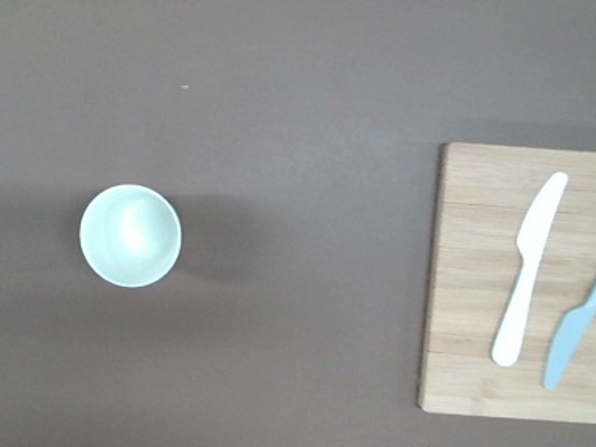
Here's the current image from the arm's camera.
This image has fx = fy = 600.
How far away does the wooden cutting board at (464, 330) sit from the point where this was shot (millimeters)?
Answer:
531 mm
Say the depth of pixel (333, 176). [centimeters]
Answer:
52.9 cm
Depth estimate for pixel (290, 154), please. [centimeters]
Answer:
52.6 cm
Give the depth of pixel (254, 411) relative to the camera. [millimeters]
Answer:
538 mm
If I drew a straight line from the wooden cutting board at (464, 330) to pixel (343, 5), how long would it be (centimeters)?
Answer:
29.9 cm
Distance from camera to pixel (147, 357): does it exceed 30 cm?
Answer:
yes
